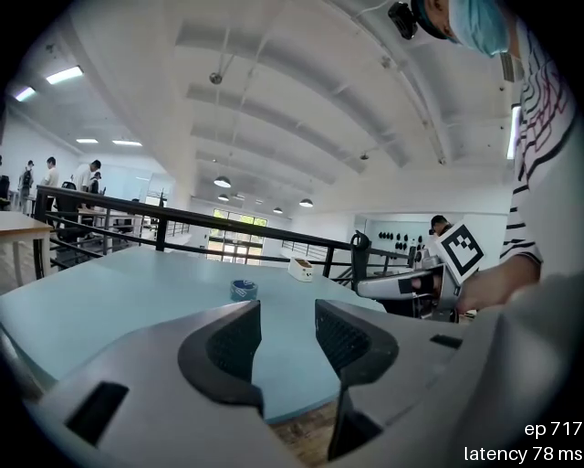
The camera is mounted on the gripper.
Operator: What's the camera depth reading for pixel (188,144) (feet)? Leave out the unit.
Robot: 10
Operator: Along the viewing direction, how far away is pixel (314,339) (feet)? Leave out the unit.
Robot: 1
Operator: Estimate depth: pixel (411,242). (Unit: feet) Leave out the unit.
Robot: 14
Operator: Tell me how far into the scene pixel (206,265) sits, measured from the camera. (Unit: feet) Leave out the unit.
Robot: 2
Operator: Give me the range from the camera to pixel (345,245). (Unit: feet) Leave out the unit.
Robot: 5
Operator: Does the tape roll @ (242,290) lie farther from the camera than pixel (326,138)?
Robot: no
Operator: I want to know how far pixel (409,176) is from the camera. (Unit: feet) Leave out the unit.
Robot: 10
